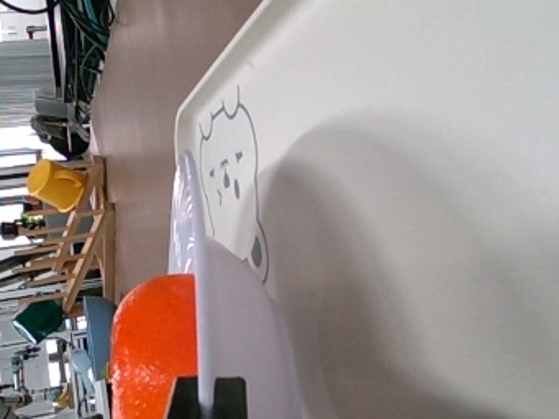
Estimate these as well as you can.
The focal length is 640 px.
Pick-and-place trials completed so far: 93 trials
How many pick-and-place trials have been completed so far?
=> So far, 93 trials have been completed.
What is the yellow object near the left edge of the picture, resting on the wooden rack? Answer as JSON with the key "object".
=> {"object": "mug"}
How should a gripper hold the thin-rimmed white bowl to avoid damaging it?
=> Grip it gently by the rim and keep it level so that nothing inside falls out.
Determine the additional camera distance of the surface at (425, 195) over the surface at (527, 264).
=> 33 millimeters.
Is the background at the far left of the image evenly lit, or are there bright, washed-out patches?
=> There are bright, washed-out patches in the background at the far left.
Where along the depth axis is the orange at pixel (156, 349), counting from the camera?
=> 203 millimeters.
